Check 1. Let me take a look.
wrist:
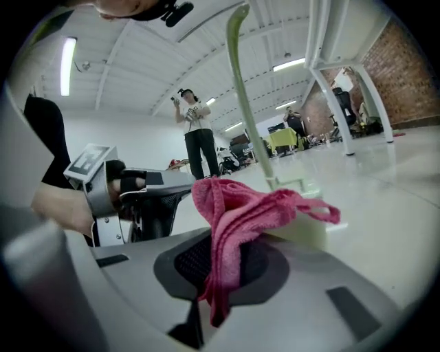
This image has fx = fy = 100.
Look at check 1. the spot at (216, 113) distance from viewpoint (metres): 4.59
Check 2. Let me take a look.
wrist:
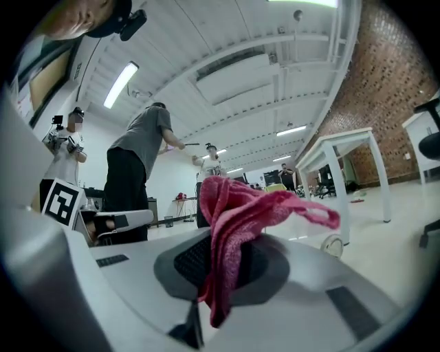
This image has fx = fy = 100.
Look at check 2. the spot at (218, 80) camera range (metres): 1.52
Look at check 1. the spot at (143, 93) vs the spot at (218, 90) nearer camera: spot at (143, 93)
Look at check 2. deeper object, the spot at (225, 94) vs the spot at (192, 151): spot at (192, 151)
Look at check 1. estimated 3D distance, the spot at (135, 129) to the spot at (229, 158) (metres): 2.99
